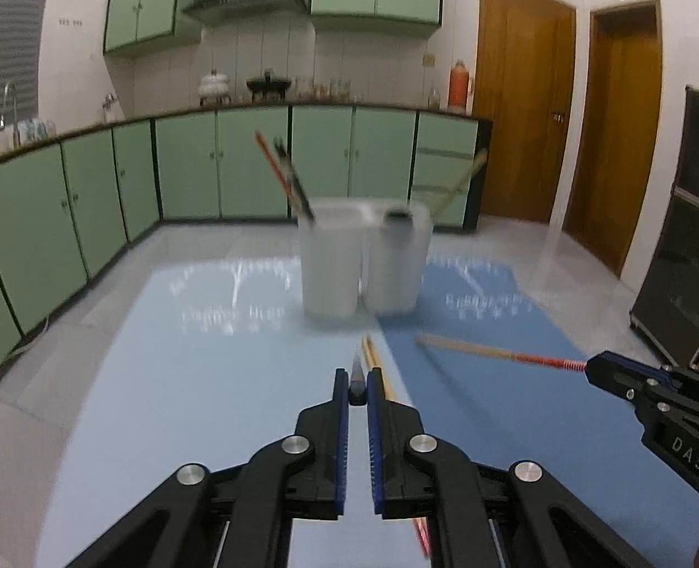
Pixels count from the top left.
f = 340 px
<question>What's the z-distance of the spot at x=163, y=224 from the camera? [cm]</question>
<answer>213.0 cm.</answer>
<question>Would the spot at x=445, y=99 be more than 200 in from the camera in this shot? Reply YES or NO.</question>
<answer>NO.</answer>
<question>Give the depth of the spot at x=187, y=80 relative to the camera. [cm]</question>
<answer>206.8 cm.</answer>
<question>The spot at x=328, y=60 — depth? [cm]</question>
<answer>204.3 cm.</answer>
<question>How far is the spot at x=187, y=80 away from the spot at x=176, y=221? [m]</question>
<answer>1.145 m.</answer>
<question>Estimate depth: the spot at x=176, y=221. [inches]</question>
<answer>83.9 in.</answer>
